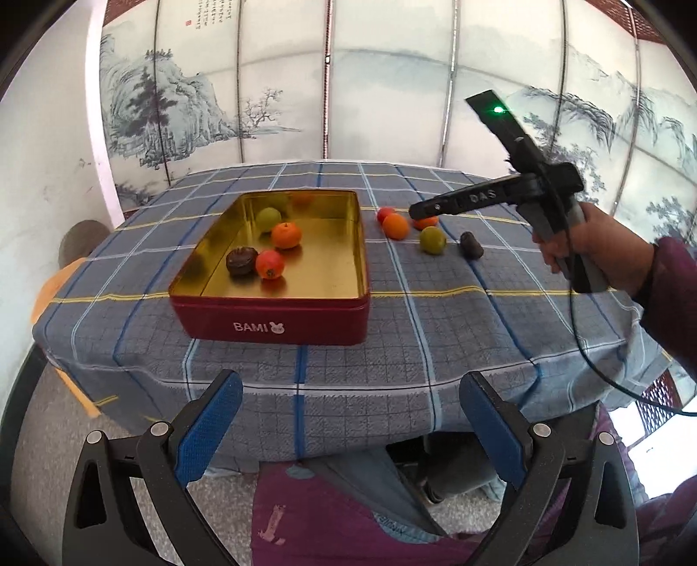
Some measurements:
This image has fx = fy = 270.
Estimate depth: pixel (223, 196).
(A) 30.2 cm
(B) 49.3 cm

(B) 49.3 cm

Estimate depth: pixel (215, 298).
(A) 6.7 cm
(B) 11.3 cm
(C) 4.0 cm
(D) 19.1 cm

(D) 19.1 cm

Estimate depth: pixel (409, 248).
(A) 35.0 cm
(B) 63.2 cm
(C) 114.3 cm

(A) 35.0 cm

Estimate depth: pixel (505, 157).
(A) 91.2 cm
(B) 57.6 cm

(A) 91.2 cm

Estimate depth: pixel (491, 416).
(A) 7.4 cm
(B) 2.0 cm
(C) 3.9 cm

(A) 7.4 cm

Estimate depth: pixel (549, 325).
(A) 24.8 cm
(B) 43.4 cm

(A) 24.8 cm

